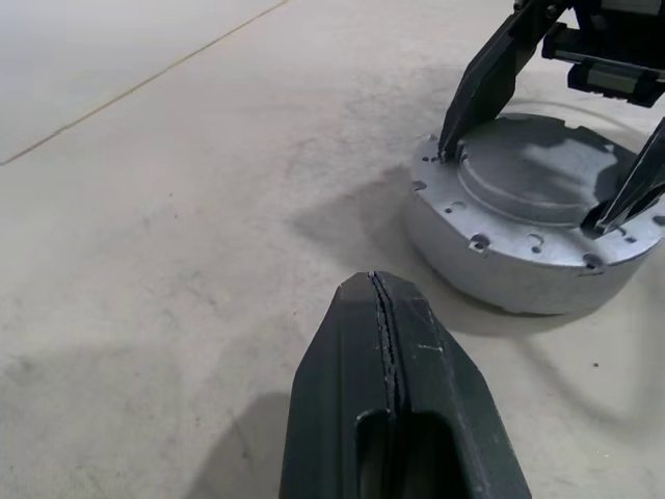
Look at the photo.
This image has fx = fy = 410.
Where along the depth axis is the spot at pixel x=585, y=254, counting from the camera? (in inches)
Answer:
Around 5.1 in.
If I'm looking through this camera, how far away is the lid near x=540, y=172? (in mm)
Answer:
Maybe 150 mm.
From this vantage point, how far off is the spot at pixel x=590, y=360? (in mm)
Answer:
Around 135 mm.
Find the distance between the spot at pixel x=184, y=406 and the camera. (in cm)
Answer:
I'd say 11.9 cm.
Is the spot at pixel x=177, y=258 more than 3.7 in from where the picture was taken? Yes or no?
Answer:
yes
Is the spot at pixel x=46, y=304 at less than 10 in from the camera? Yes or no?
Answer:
yes
